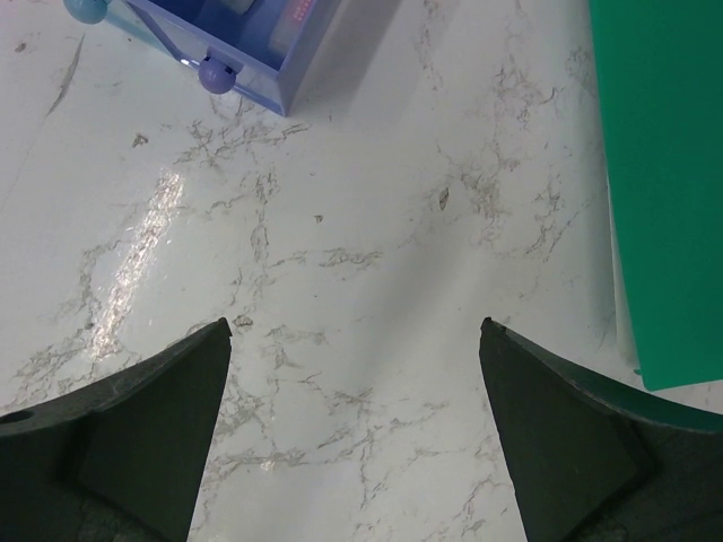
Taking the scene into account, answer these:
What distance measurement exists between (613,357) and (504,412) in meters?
0.224

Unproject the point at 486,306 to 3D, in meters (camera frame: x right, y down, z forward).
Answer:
(0.084, 0.023, 0.293)

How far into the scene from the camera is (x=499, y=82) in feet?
0.916

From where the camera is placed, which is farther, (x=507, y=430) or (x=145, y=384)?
(x=507, y=430)

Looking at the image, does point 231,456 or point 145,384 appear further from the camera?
point 231,456

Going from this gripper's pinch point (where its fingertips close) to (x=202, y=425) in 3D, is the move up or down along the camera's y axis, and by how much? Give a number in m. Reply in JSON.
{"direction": "down", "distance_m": 0.022}

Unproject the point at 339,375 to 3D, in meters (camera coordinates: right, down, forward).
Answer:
(-0.013, 0.068, 0.291)

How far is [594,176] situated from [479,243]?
0.291 feet

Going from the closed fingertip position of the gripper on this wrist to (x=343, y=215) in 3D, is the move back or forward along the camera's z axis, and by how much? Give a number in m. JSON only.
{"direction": "forward", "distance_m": 0.132}

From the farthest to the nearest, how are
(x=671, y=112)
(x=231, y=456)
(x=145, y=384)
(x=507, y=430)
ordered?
(x=231, y=456) → (x=671, y=112) → (x=507, y=430) → (x=145, y=384)

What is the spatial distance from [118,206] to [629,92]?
310 millimetres

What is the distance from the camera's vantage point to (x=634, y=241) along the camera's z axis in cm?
25.2

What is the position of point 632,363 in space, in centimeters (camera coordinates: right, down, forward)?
(16.2, 5.4, 26.0)

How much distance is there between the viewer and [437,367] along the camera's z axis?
29.5cm

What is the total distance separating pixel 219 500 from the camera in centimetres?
29.4

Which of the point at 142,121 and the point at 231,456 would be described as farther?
the point at 231,456

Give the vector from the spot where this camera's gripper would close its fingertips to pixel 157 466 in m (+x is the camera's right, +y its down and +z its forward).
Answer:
(-0.042, 0.022, -0.053)

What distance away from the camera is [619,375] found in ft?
0.997

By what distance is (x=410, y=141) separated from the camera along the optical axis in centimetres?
27.9

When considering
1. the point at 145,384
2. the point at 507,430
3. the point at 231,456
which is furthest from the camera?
the point at 231,456

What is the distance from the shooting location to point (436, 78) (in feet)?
0.907

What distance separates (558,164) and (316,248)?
16.7cm

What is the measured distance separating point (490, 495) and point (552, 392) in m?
0.254

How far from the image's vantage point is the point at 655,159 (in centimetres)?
25.0

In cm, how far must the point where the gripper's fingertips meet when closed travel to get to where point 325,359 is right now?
14.6

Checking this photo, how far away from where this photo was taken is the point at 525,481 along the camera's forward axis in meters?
0.110

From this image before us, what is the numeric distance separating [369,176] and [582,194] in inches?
5.56
